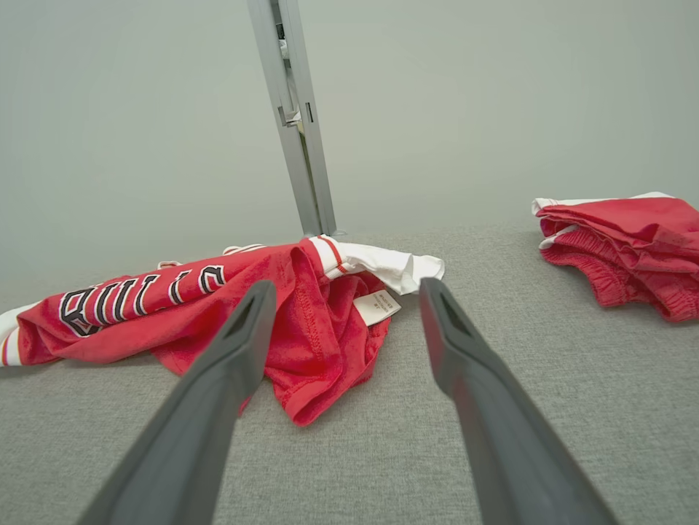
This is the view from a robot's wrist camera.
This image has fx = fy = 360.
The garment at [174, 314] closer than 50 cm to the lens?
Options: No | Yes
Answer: Yes
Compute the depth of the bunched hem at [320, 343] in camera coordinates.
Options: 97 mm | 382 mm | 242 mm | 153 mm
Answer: 242 mm
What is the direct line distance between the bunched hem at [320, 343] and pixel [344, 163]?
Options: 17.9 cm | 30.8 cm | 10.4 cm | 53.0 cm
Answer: 53.0 cm
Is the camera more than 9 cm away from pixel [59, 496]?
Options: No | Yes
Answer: Yes
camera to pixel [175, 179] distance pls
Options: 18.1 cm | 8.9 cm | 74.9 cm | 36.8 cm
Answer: 74.9 cm
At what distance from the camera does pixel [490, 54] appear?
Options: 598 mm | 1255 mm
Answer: 598 mm
